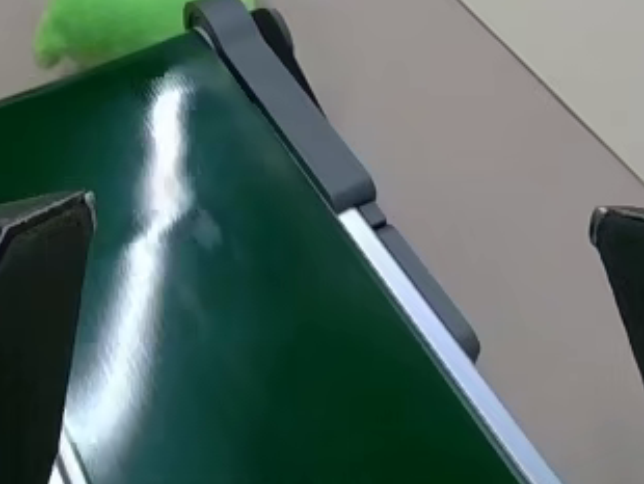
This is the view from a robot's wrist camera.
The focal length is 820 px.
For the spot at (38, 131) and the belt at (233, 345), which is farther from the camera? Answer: the spot at (38, 131)
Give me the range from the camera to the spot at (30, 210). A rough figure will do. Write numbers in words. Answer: eight centimetres
